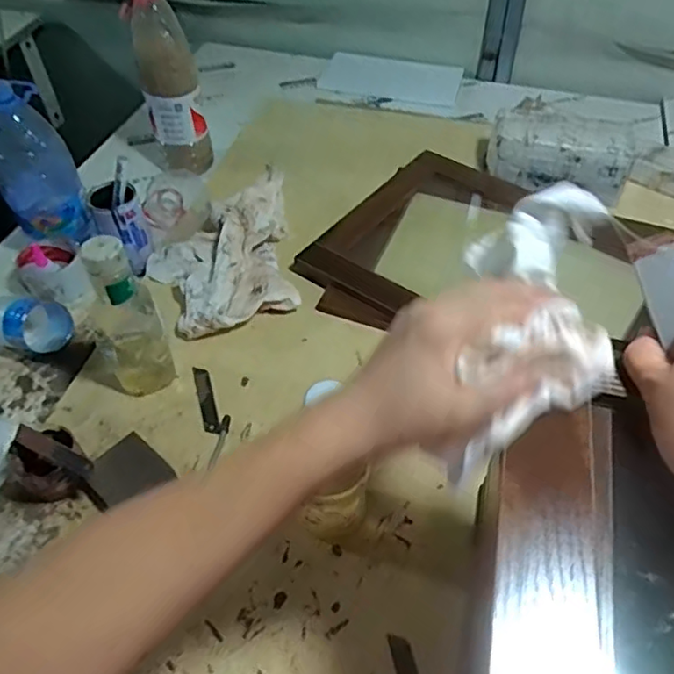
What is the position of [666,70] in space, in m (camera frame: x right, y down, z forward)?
(0.675, -0.545, 1.179)

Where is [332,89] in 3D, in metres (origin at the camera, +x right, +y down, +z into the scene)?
(-0.009, -0.512, 1.225)

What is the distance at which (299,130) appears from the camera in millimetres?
1117

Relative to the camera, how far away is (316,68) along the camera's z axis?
1.27 meters

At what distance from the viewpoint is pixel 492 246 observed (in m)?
0.42

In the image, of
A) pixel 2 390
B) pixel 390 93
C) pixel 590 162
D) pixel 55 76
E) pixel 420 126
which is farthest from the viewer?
pixel 55 76

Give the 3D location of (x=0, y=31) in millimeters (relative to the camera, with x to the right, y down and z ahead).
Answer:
(-696, -635, 1258)

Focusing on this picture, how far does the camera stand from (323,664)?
523 mm

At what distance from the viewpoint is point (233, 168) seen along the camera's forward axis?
3.214 ft

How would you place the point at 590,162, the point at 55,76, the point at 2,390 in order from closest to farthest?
1. the point at 2,390
2. the point at 590,162
3. the point at 55,76

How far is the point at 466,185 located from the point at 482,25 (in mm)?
497

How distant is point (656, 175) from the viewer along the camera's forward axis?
96.8 centimetres

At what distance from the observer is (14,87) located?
29.09 inches

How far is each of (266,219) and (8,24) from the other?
0.89 meters

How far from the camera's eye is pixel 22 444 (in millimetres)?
619

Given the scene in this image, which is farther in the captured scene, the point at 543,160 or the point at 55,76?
the point at 55,76

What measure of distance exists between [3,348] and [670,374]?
778mm

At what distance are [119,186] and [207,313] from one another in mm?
217

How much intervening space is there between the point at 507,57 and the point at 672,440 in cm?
114.0

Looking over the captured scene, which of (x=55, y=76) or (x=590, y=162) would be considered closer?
(x=590, y=162)

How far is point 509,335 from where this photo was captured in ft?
1.02

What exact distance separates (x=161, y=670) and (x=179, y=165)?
2.497 feet

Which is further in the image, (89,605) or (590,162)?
(590,162)
